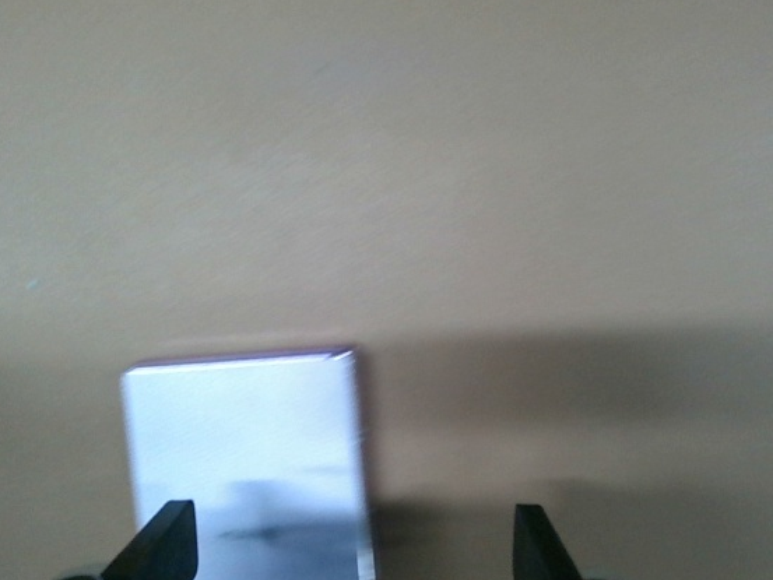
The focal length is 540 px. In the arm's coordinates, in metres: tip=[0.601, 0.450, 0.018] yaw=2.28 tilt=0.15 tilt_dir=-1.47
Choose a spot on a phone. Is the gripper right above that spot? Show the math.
Phone: at (248, 436)
Spot straight below the gripper: (365, 508)
Error right in the image ≈ -0.037 m
Error up in the image ≈ 0.023 m
Image right, in the arm's axes = (cos(yaw), sin(yaw)) = (cos(2.28), sin(2.28)) = (-0.651, 0.759)
Image up, in the arm's axes = (-sin(yaw), cos(yaw)) = (-0.759, -0.651)
Move = error right * image right + error up * image up = -0.037 * (-0.651, 0.759) + 0.023 * (-0.759, -0.651) = (0.007, -0.043) m
Goal = tip + move = (0.601, 0.450) + (0.007, -0.043) = (0.608, 0.407) m
Length of the move = sqrt(0.007^2 + (-0.043)^2) = 0.044 m
Lined up (within 0.02 m)? 0.044 >= 0.02, so no
